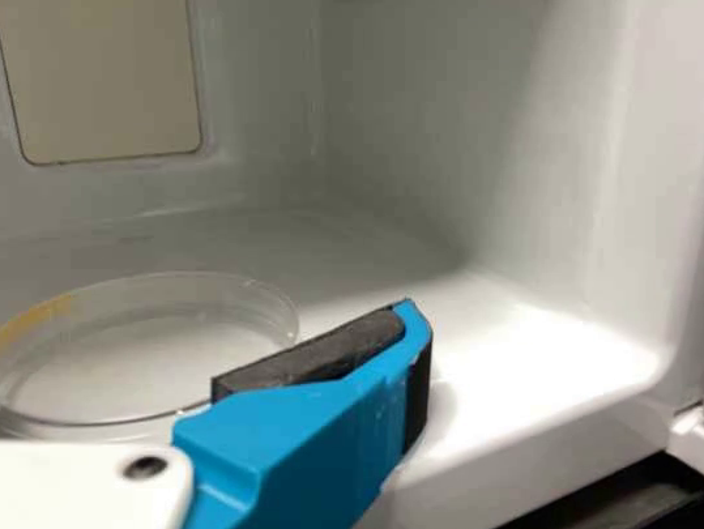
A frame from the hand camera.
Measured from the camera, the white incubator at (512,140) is 22.8 centimetres away.
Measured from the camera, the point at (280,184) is 39.4 centimetres away.
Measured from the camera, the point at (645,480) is 20.2 centimetres away.
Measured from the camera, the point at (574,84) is 19.6 centimetres away.
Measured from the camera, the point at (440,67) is 26.1 centimetres away.
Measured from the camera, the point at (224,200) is 38.1 centimetres away.
